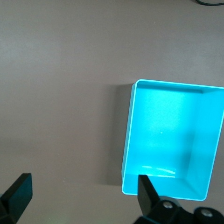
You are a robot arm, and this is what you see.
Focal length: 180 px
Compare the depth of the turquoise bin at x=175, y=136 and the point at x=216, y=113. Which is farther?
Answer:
Comparing the turquoise bin at x=175, y=136 with the point at x=216, y=113, the object at greater depth is the turquoise bin at x=175, y=136.
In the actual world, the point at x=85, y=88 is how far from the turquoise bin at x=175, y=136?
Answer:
The point at x=85, y=88 and the turquoise bin at x=175, y=136 sit about 32.7cm from each other.
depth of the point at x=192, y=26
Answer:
The point at x=192, y=26 is at a depth of 54.2cm.
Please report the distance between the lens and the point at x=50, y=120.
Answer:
The camera is separated from the point at x=50, y=120 by 56.1cm.
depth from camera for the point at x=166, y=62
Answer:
The camera is separated from the point at x=166, y=62 by 55.5cm.
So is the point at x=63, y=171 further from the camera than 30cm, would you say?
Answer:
yep
